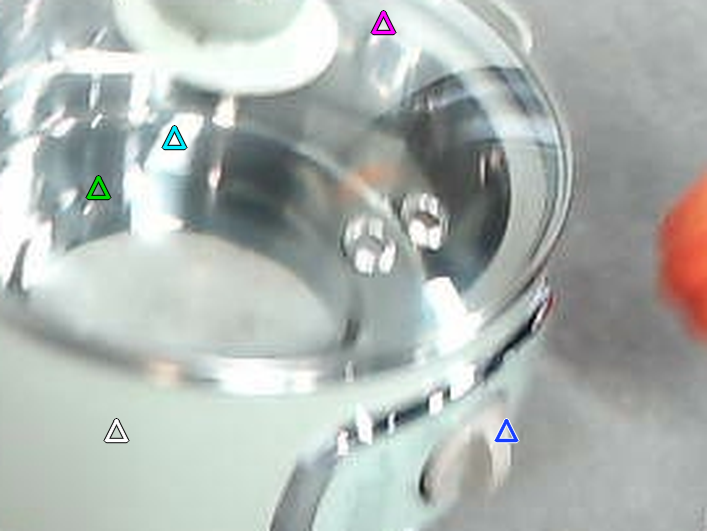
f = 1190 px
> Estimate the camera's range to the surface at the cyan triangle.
19.6 inches
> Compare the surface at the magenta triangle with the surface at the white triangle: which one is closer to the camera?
the surface at the white triangle
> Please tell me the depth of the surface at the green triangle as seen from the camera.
19.8 inches
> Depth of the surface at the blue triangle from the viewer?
14.7 inches
